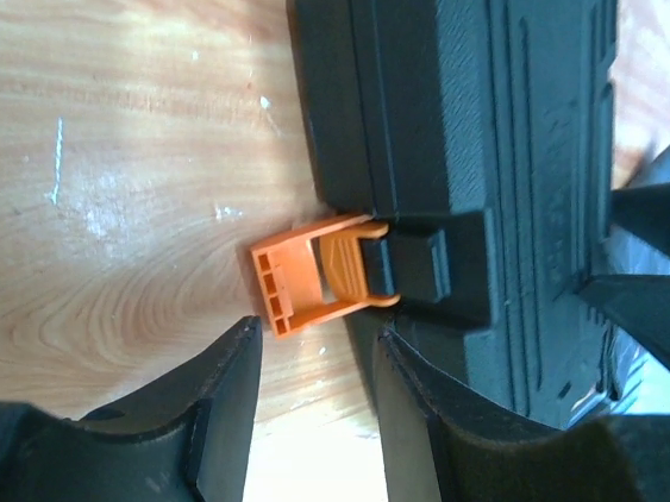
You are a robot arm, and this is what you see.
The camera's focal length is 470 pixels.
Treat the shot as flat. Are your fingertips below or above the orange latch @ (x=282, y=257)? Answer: below
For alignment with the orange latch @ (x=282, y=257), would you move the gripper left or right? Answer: left
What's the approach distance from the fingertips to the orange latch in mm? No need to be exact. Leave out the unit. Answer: 29
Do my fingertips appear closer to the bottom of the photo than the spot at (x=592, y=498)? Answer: no
